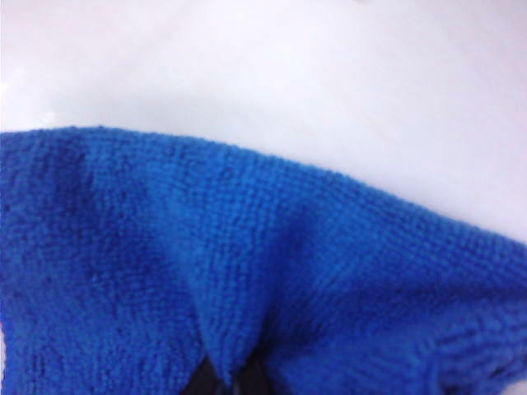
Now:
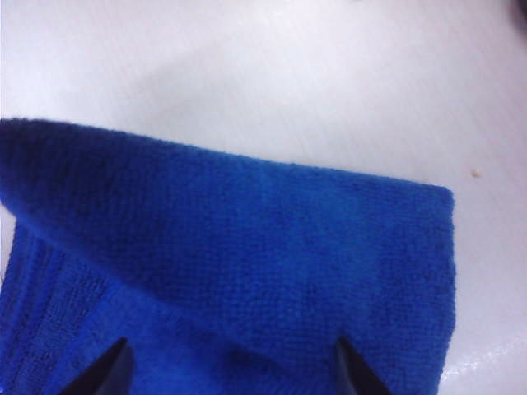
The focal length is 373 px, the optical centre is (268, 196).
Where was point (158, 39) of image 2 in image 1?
out of view
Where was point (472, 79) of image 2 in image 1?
out of view
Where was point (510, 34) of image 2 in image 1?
out of view
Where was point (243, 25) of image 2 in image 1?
out of view
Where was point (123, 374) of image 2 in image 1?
on the gripper
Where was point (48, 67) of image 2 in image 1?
out of view
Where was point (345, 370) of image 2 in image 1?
on the gripper
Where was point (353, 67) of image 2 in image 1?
out of view
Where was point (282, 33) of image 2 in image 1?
out of view
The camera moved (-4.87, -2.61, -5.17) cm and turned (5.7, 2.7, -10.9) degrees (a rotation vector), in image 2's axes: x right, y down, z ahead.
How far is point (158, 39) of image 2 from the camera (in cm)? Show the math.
In image 1: out of view, so can't triangulate
Estimated depth: about 17.7 cm
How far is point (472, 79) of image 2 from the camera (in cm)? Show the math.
In image 1: out of view, so can't triangulate
Estimated depth: about 15.8 cm
